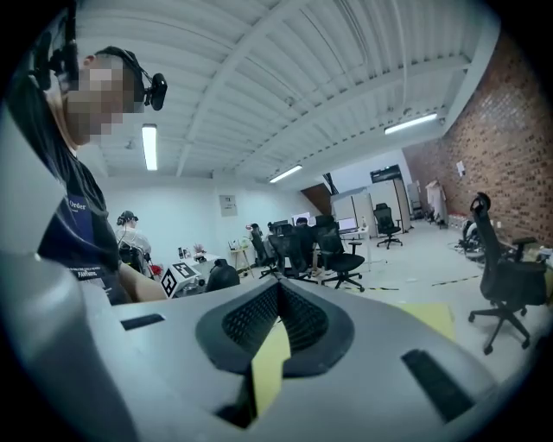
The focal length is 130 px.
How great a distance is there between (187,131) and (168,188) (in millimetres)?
1527

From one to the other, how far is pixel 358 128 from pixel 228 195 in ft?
12.112

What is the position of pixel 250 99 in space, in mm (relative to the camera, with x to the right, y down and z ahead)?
(-393, -1691, 1459)

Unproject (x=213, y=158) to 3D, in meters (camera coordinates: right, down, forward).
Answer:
(-1.531, -1.439, 2.792)

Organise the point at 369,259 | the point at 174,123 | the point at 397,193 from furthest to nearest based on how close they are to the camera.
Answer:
1. the point at 397,193
2. the point at 369,259
3. the point at 174,123

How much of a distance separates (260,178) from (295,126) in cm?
255.9

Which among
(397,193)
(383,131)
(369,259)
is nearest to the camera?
(369,259)

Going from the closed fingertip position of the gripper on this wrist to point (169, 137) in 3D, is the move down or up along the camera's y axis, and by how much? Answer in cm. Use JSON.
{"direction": "up", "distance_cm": 141.4}

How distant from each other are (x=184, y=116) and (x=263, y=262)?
2.876m

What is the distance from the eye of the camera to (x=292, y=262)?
183.7 cm

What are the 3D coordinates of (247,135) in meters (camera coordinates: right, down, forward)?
(-0.595, -1.628, 2.296)

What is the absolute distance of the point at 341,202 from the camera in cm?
454.9

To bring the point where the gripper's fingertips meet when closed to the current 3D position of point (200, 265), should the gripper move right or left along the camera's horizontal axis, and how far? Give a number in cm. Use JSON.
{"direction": "left", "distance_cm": 125.8}

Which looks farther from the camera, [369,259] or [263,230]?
[263,230]

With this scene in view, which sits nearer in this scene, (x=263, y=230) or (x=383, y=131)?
(x=383, y=131)

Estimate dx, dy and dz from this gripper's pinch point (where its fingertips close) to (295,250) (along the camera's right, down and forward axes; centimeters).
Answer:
(25.3, 41.0, 170.8)

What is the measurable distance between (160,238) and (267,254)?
2369mm

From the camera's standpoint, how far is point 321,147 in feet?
10.360

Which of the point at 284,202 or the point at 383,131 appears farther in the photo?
the point at 284,202

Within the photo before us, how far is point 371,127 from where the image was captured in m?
2.291

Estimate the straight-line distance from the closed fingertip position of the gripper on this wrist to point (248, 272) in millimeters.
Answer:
3402

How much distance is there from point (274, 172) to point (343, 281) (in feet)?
12.551

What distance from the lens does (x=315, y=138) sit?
8.962ft

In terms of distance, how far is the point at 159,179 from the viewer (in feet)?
7.798

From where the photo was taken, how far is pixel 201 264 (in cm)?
188.9

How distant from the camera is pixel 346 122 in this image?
2.157 meters

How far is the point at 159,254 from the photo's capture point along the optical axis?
2172 millimetres
